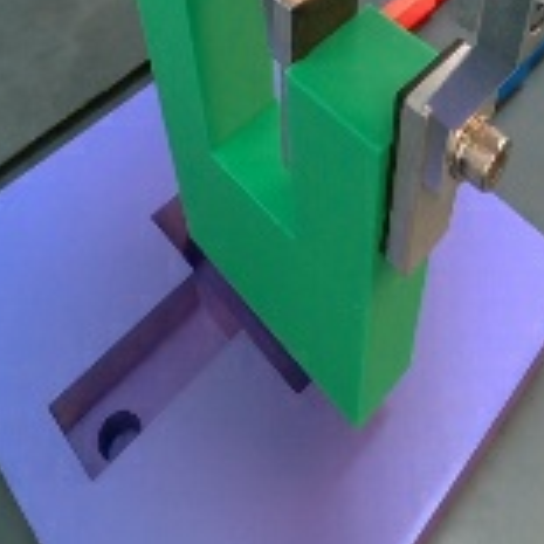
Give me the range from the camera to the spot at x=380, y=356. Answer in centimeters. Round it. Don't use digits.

Seventeen centimetres

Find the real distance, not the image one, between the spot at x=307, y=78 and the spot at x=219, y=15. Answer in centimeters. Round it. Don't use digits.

Five centimetres

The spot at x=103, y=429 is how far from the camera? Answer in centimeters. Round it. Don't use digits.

Twenty-five centimetres

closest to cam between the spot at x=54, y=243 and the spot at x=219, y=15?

The spot at x=219, y=15

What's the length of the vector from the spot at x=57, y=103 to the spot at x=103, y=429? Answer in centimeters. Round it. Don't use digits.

Twenty centimetres

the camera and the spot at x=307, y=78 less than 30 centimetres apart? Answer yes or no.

Yes

